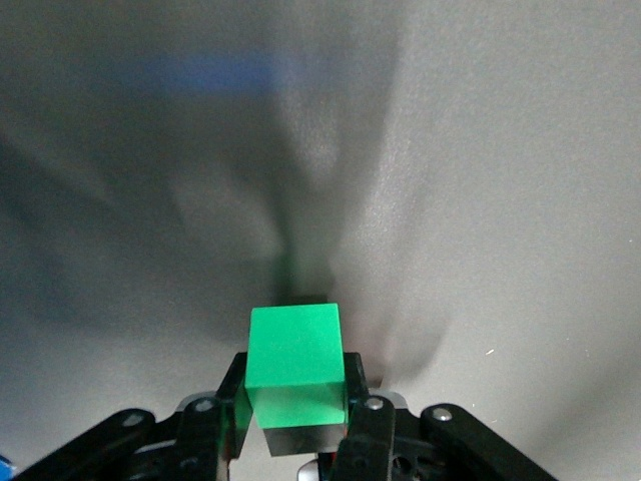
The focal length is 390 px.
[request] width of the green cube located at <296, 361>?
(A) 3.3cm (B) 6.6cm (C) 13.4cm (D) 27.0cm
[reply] A
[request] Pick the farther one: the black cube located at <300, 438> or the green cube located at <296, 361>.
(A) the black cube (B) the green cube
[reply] A
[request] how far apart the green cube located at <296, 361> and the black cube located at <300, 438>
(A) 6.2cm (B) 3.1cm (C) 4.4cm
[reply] C
